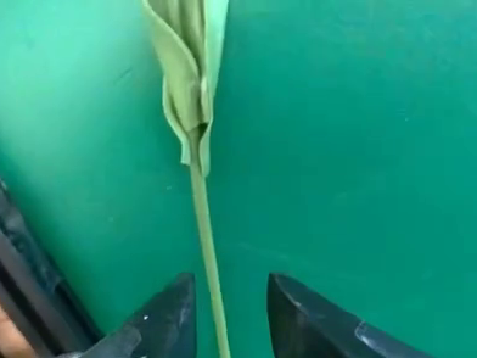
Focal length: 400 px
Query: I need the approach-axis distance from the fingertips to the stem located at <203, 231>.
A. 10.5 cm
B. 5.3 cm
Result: B
